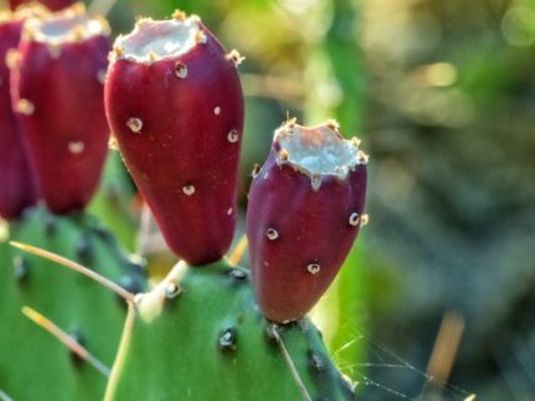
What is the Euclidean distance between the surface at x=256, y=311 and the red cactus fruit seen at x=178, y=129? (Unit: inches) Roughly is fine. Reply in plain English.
My estimate is 2 inches.
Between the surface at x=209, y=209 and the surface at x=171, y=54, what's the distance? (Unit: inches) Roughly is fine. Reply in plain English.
My estimate is 2 inches.
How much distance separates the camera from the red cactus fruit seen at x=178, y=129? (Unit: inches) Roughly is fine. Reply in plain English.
The red cactus fruit seen at x=178, y=129 sits about 21 inches away.
